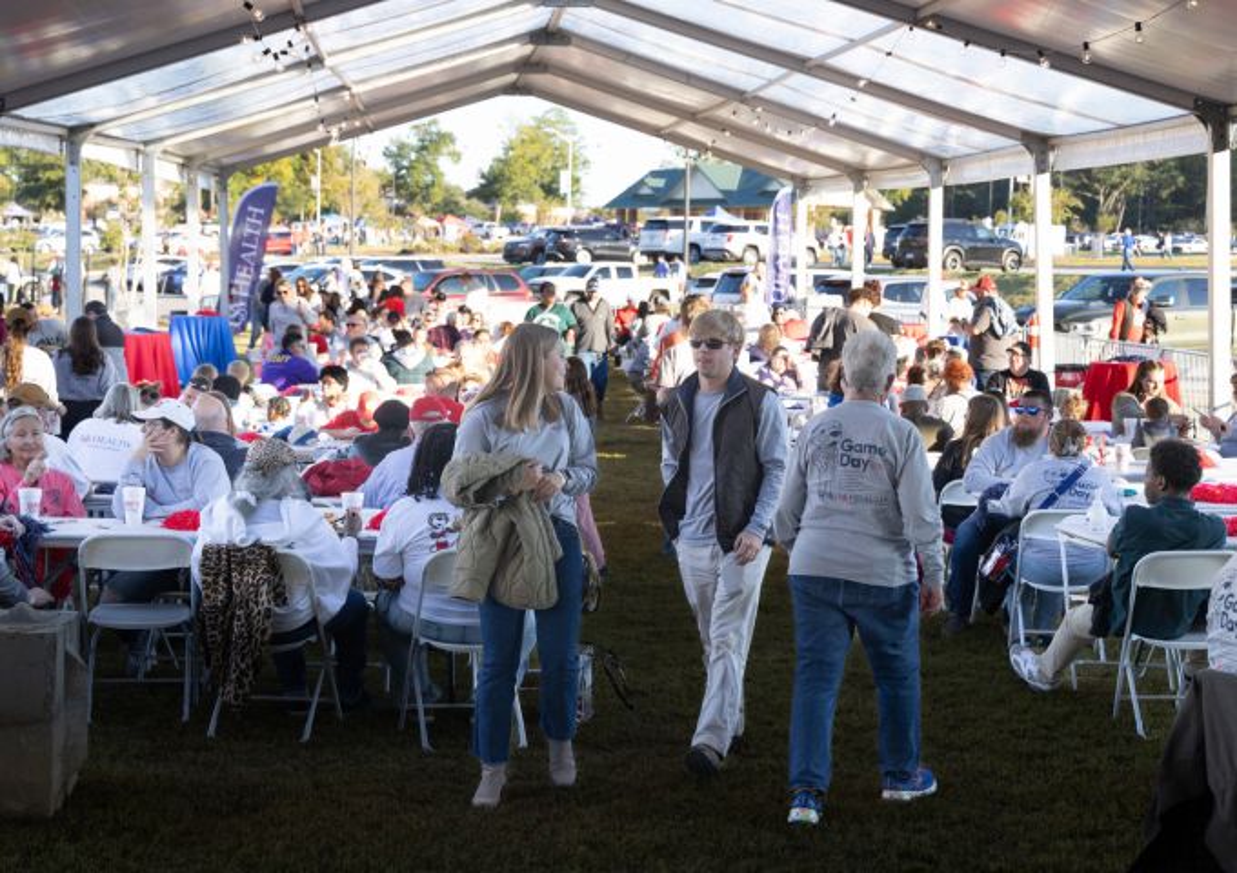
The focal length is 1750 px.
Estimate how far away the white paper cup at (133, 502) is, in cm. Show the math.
Endpoints: (133, 485), (133, 525)
Actual size ≈ 16.3 cm
Size in the image = 525 - 485 = 40 px
Depth = focal length · actual size / size in the image = 1750 · 16.3 / 40 = 713.1 cm
